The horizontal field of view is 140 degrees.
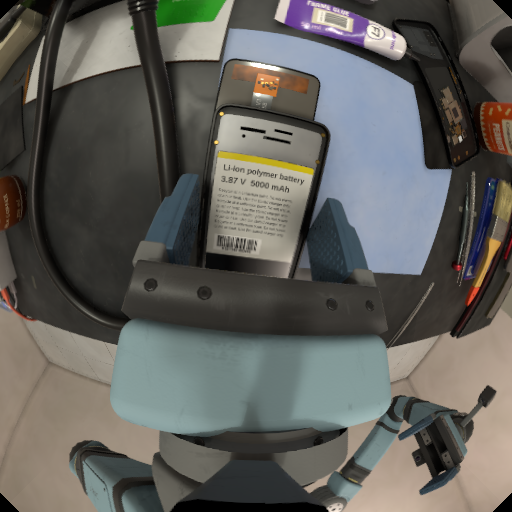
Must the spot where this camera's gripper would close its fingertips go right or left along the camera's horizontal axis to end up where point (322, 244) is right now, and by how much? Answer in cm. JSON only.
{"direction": "right", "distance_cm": 3.6}

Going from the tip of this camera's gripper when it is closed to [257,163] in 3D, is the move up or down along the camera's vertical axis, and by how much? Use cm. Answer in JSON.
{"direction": "up", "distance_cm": 2.6}

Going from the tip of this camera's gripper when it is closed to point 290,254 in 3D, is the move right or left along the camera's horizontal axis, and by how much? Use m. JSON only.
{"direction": "right", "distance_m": 0.022}

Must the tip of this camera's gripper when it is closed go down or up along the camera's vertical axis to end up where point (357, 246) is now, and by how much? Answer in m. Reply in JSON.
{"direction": "down", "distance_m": 0.025}

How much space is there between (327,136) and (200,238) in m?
0.110

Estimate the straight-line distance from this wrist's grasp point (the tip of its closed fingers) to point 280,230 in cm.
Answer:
2.3

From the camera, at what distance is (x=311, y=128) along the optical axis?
11.5cm

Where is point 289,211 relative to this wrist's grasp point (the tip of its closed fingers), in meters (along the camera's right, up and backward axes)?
(0.020, -0.001, -0.007)

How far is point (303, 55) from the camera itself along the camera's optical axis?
0.335 ft

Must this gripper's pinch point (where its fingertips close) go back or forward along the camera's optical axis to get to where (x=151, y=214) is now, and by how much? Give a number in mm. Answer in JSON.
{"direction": "forward", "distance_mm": 23}

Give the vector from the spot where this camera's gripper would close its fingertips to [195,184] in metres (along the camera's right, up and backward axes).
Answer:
(-0.034, 0.007, 0.025)

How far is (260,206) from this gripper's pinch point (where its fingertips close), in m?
0.004

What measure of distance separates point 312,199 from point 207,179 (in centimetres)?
7.1

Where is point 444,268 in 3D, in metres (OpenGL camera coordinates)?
(0.252, -0.017, -0.201)

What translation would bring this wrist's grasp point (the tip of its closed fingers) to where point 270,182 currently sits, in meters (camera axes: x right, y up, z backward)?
(0.007, 0.016, 0.002)

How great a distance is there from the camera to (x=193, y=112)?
0.394 ft

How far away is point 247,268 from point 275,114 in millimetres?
107

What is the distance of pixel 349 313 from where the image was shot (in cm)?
6.8

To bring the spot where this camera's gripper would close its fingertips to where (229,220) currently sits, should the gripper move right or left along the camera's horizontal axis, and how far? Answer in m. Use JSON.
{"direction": "left", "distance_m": 0.019}

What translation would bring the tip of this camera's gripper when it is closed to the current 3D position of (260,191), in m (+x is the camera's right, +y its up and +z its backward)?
(0.001, 0.010, 0.000)
